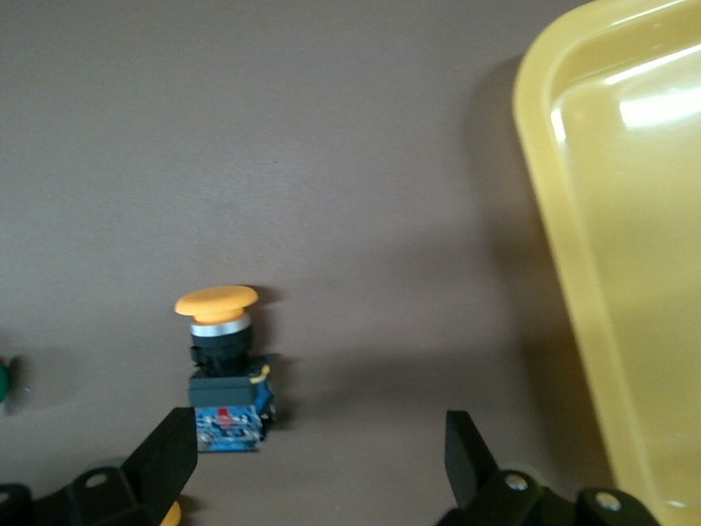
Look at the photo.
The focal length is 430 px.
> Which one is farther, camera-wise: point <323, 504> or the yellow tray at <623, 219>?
point <323, 504>
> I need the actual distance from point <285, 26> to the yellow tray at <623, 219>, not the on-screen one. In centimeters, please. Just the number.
19.1
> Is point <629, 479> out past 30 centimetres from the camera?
no
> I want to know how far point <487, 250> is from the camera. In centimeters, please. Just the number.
21.1
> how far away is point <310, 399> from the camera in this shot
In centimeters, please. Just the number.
23.0
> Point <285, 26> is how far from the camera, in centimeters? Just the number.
21.1
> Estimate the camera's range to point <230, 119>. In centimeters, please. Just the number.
21.9
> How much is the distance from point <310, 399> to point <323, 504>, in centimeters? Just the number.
6.2
